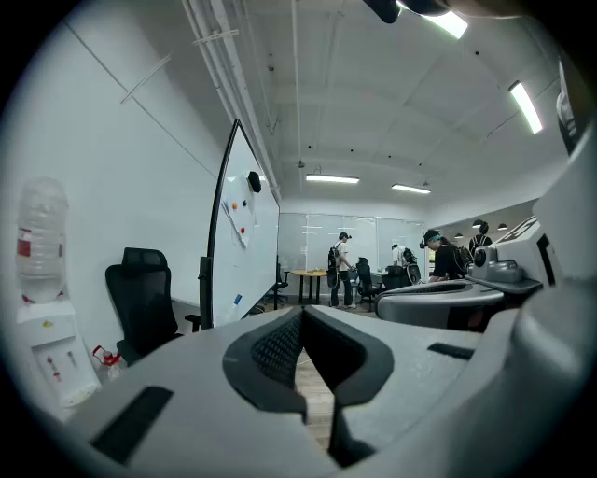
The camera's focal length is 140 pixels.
The real-world distance between point [238, 142] and point [265, 211] is approximately 0.6 metres.
Of point [391, 216] and point [238, 142], the one with the larger depth is point [391, 216].
The range from the camera to point [171, 260] is 1.1 metres.
Along the camera's viewing axis, point [265, 211] is 1.0 metres out.
From where the picture was taken, point [324, 139] is about 3.0 metres away.
distance from point [191, 221] to point [391, 216] is roughly 5.1 metres
